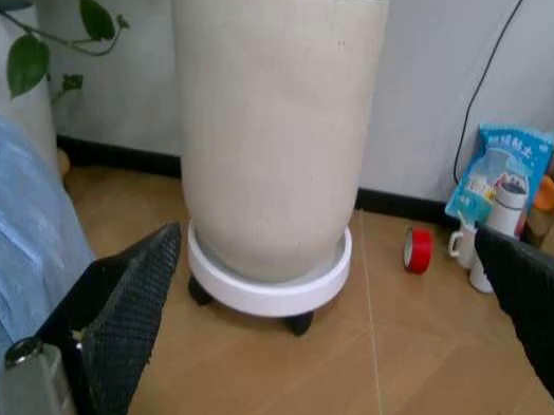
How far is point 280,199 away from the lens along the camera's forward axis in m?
0.593

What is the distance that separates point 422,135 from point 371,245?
30.6cm

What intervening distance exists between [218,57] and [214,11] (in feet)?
0.160

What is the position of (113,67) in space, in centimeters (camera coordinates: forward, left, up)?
(111.2, 51.7, 33.4)

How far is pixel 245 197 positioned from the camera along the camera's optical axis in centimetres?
59.7

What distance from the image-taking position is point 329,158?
59.4 cm

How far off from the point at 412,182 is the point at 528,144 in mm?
318

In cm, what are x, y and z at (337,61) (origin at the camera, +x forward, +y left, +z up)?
(53.3, -9.5, 16.9)

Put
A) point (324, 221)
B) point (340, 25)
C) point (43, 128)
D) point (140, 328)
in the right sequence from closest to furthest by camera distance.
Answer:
point (140, 328)
point (340, 25)
point (324, 221)
point (43, 128)

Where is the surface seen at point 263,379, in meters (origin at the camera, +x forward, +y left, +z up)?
(0.642, 0.025, -0.248)

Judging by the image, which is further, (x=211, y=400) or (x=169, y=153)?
(x=169, y=153)

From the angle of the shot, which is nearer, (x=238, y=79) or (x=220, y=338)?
(x=238, y=79)

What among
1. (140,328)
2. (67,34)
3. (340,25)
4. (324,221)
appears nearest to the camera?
(140,328)

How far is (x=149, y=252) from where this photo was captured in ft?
0.286

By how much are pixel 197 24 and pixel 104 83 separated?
29.13 inches

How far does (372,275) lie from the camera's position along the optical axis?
89.9 centimetres

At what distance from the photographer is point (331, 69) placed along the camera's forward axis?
533 millimetres

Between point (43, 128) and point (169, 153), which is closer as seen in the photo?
point (43, 128)

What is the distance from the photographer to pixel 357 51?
54.9cm

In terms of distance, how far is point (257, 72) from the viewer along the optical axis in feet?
1.705

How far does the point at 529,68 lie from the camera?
940mm

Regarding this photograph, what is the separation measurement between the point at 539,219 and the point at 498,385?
373 millimetres

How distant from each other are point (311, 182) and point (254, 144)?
11.2 centimetres
